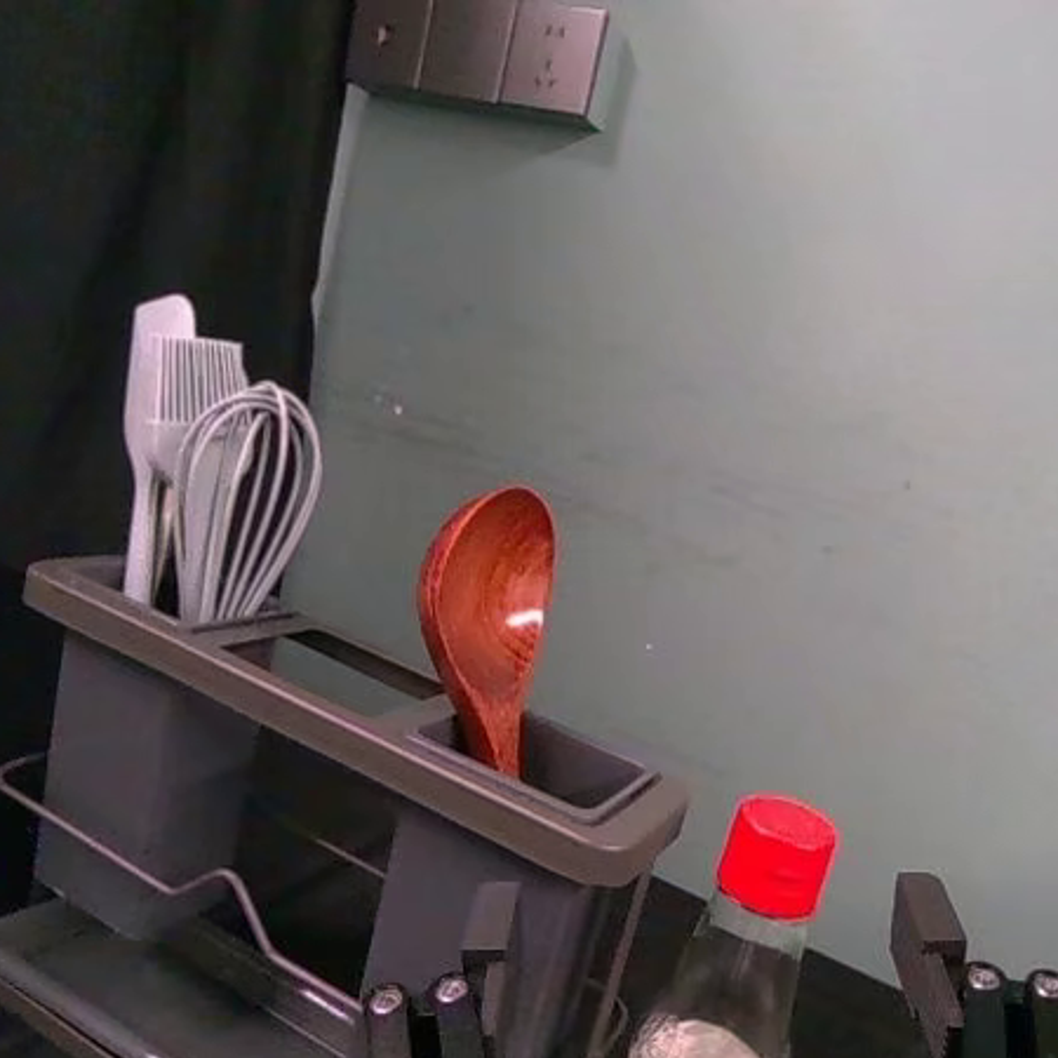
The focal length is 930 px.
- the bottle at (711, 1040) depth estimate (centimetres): 25.5
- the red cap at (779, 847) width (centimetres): 2.7
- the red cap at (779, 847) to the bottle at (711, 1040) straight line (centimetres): 6.1
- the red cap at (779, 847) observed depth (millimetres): 244
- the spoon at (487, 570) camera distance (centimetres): 29.1
